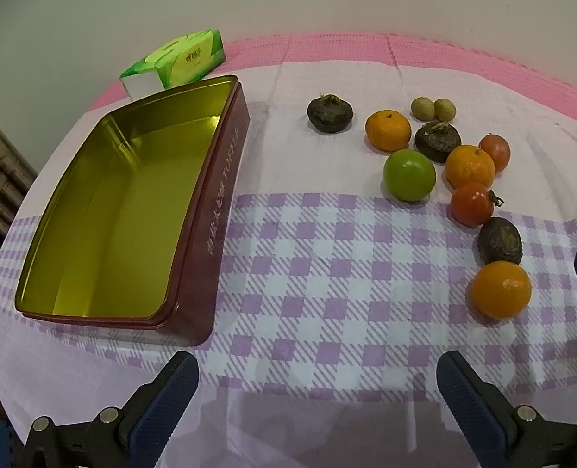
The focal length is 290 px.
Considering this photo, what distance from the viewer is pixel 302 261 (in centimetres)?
18.1

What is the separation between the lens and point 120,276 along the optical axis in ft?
0.65

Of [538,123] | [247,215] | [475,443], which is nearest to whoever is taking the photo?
[475,443]

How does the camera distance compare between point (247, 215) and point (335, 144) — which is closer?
point (247, 215)

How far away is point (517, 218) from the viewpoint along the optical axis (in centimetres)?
17.4

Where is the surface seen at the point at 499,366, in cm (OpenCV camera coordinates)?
(12.7, 7.7, 12.3)

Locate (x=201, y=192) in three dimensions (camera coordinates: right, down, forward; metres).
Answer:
(-0.053, -0.026, 0.166)

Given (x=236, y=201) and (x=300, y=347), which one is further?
(x=236, y=201)

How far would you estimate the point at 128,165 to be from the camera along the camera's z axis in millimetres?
273

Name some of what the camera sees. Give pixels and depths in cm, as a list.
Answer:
- green tissue pack (176, 62): 31.6 cm
- empty maroon toffee tin (209, 216): 17.5 cm

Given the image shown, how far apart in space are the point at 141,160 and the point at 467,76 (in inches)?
16.52

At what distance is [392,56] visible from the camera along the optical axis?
1.118 feet

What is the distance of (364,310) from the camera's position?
15.7 centimetres

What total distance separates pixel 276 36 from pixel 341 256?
459 millimetres

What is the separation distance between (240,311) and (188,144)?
186mm

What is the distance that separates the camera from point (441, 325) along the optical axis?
14.4 cm

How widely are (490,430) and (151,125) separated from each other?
370mm

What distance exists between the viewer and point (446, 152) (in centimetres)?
20.3
